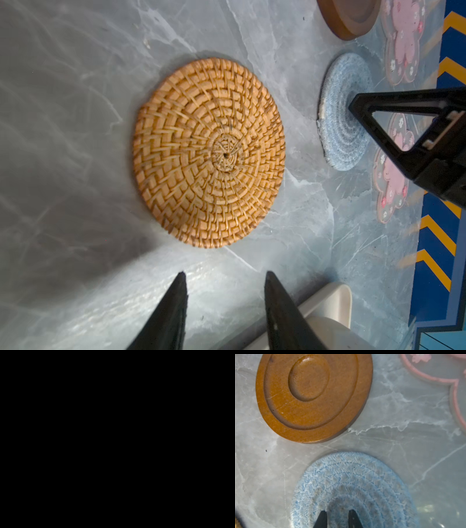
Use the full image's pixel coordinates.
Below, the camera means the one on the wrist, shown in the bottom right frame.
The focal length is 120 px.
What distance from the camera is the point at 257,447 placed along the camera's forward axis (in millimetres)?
117

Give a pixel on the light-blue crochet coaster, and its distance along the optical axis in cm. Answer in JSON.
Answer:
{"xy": [352, 492], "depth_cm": 9.9}

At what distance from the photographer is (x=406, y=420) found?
0.104 metres

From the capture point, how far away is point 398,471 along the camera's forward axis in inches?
3.99

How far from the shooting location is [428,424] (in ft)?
0.335

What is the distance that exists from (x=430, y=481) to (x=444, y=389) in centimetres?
6.6

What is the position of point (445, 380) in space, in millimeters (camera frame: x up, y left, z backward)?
(41, -69, -101)

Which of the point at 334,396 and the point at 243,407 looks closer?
the point at 334,396

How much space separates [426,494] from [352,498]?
5.6cm

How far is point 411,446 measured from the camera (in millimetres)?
102

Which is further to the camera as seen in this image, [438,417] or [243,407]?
[243,407]

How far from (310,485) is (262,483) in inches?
2.11

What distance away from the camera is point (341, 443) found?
10.9 centimetres

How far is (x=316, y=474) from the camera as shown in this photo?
0.342ft

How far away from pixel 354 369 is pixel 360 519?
0.369 feet

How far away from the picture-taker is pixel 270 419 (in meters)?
0.107

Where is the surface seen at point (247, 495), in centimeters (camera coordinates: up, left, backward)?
(-5.3, 10.6, -11.3)
